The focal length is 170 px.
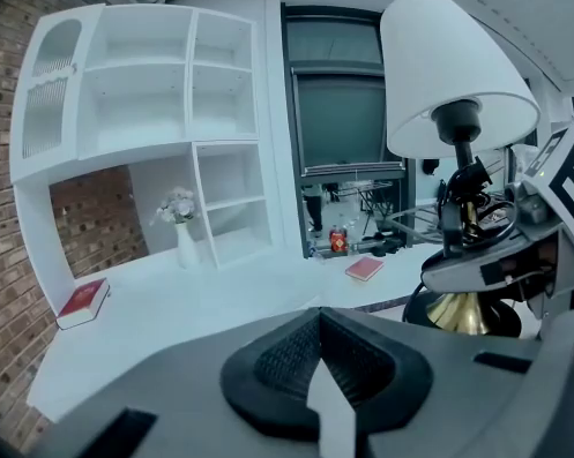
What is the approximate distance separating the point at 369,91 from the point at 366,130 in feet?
1.065

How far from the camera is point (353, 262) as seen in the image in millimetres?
1244

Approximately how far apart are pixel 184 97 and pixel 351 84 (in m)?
1.173

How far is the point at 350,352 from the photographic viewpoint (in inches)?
2.89

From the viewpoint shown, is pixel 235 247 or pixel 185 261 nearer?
pixel 185 261

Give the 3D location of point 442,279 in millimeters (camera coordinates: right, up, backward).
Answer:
(132, -47, -112)

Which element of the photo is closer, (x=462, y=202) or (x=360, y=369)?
(x=360, y=369)

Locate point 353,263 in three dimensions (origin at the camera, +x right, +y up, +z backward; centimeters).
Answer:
(48.9, -26.3, -121.4)

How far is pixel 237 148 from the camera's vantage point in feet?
2.384

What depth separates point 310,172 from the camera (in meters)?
1.188

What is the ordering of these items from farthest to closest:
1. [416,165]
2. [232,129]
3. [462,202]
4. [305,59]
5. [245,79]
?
[416,165] > [305,59] > [232,129] > [245,79] > [462,202]

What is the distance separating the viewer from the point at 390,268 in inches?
44.36

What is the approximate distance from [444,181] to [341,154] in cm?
101.9

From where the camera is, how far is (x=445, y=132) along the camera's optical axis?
0.107 m

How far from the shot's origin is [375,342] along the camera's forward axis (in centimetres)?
6.1

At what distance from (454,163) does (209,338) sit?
6.562 feet

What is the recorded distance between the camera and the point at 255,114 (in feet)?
2.136

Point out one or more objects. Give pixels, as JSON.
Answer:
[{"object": "lamp shade", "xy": [453, 70]}]
